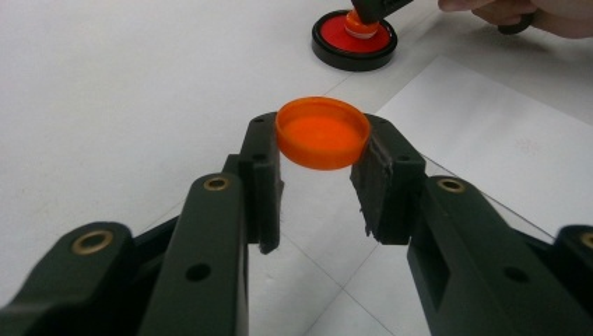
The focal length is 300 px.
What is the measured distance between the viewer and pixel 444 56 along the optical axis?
0.25 metres

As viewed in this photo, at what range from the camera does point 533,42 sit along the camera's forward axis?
271 mm

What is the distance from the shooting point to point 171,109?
206 millimetres

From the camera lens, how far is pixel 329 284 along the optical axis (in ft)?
0.47

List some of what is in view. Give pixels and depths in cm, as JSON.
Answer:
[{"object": "orange cap", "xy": [322, 133], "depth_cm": 10.8}, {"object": "white sheet", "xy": [491, 149], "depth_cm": 19.6}]

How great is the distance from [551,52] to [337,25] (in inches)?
7.44

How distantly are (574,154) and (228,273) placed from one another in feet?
0.79

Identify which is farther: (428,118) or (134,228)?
(428,118)

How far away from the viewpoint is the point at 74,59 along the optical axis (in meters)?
0.23

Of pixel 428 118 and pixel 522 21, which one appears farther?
pixel 522 21

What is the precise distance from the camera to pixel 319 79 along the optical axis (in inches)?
9.05

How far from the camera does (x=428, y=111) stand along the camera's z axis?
214 millimetres

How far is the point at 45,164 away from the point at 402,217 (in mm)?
199

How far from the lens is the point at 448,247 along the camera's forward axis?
64 millimetres

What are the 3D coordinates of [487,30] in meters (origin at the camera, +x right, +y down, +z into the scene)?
(0.177, -0.128, 0.279)

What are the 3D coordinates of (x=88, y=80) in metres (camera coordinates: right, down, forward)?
(-0.152, -0.064, 0.220)

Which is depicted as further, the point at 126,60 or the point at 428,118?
the point at 126,60

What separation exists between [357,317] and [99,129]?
188mm
